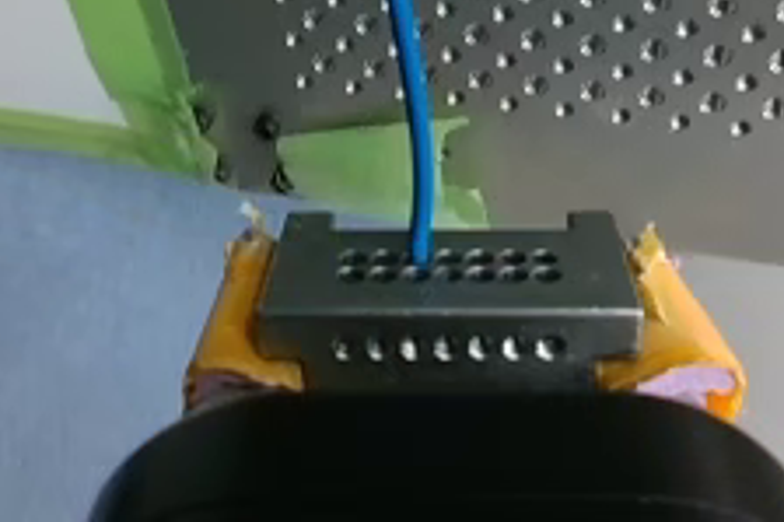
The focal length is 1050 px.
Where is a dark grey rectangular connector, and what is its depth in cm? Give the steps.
Location: (502, 320)
Opposite edges: (260, 303), (638, 303)
Span in pixels = 638 − 260 = 378 px
True span ≈ 4.1 cm
Depth = focal length × true span ÷ span in pixels = 1050 × 4.1 ÷ 378 = 11.4 cm
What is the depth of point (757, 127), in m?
0.357
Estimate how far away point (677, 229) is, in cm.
40.1
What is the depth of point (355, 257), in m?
0.124
